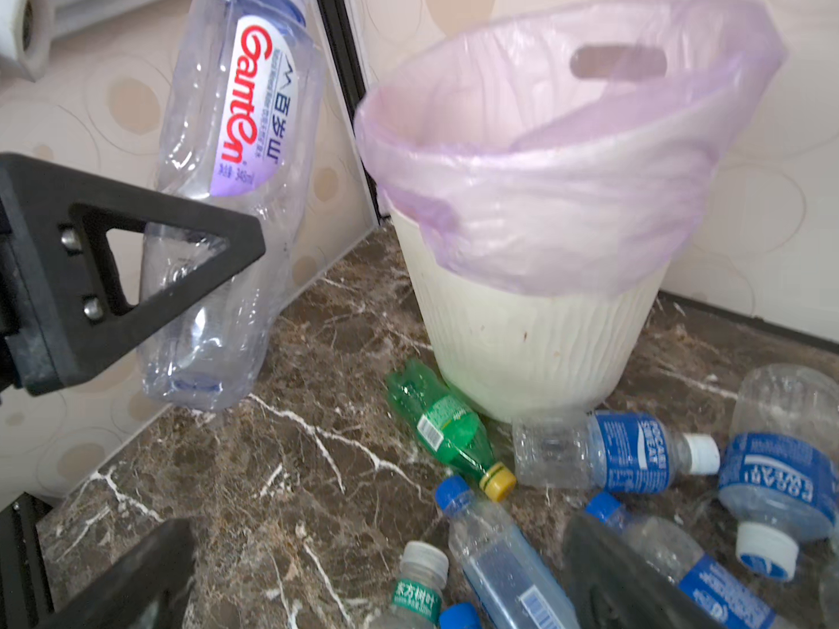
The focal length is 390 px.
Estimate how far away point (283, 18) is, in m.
0.15
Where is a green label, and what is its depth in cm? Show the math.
Position in the image: (415, 596)
Opposite edges: (396, 588), (440, 609)
Apparent size = √((440 - 396)² + (609 - 588)²) = 49 px
Real size ≈ 3.7 cm
Distance from the camera = focal length × real size / apparent size = 390 × 3.7 / 49 = 29.4 cm
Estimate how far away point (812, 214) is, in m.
0.38
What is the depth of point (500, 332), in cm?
31.6
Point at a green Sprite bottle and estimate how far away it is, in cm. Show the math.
Position in the image: (422, 400)
Opposite edges: (391, 373), (511, 490)
Apparent size = √((511 - 391)² + (490 - 373)²) = 168 px
Real size ≈ 16.2 cm
Distance from the camera = focal length × real size / apparent size = 390 × 16.2 / 168 = 37.6 cm
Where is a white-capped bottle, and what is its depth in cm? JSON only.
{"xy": [610, 450], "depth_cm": 32.3}
